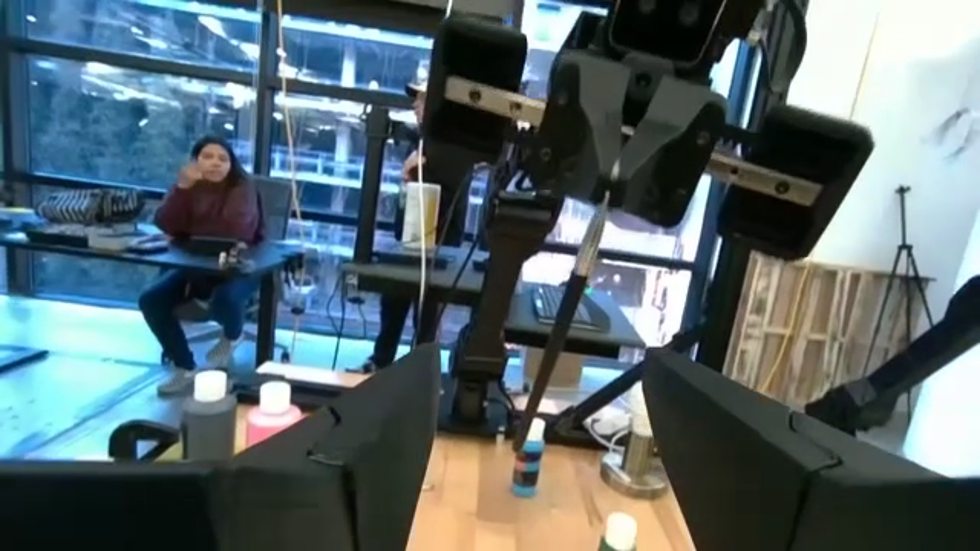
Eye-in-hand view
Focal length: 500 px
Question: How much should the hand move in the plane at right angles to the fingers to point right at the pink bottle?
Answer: 23 centimetres to the left, 23 centimetres down

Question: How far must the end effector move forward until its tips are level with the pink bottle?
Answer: 31 centimetres

